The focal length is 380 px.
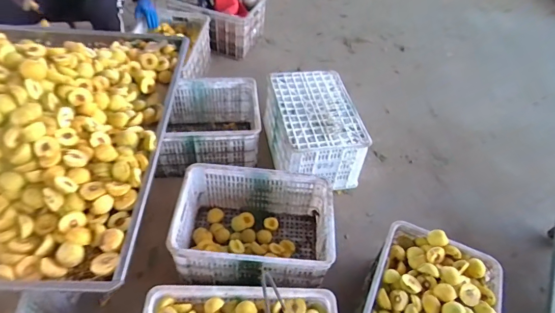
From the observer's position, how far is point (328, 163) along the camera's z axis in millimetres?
1478

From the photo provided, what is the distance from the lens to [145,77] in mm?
1354

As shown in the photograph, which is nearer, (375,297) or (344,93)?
(375,297)

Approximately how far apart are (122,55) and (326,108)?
31.64 inches

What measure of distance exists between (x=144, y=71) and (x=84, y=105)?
0.307 metres

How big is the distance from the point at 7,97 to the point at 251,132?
0.769m

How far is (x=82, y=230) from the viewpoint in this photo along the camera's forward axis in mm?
953

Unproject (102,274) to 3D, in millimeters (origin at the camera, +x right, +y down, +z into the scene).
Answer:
(-425, 286, 910)

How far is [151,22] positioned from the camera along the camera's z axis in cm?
184.5

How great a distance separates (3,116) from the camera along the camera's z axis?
978 millimetres

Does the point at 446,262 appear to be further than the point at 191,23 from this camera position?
No

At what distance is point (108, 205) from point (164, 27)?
1.184 meters

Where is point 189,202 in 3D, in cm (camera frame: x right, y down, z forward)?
(-31.2, 16.4, 133.5)

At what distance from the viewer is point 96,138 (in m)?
1.092

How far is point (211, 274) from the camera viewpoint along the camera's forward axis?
1.217m

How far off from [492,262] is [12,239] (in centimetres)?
132.1

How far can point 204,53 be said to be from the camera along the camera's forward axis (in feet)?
6.277

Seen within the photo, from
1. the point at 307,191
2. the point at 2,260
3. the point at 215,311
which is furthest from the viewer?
the point at 307,191

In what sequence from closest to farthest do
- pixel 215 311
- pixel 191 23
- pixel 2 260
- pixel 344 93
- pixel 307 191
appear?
pixel 2 260 < pixel 215 311 < pixel 307 191 < pixel 344 93 < pixel 191 23

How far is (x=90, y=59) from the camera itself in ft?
4.139

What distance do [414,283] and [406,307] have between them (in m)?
0.076

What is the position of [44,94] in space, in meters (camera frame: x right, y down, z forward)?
(-0.654, -0.175, 1.052)

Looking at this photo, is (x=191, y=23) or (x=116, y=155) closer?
(x=116, y=155)
